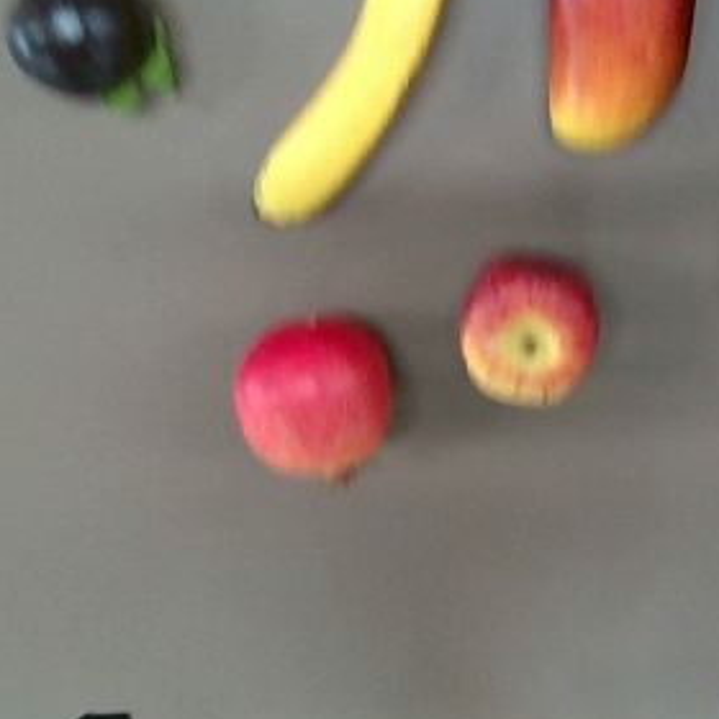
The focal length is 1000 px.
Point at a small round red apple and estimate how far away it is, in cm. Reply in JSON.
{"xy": [317, 376], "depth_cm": 46.6}
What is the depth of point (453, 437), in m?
0.55
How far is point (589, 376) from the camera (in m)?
0.53
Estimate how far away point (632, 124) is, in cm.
43.6
